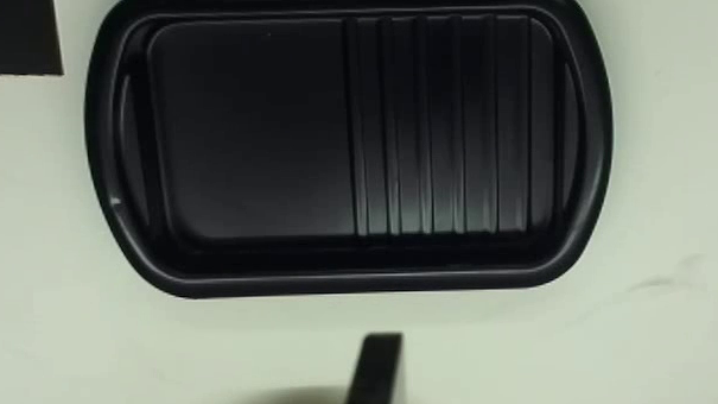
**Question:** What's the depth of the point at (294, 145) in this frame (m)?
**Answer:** 0.454 meters

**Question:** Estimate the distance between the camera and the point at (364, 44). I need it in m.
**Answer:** 0.436 meters

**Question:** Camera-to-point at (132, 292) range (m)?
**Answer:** 0.493 meters

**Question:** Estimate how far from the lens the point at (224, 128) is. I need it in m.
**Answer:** 0.455 meters

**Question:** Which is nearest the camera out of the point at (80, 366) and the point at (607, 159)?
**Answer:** the point at (607, 159)

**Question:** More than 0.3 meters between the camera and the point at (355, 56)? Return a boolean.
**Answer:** true

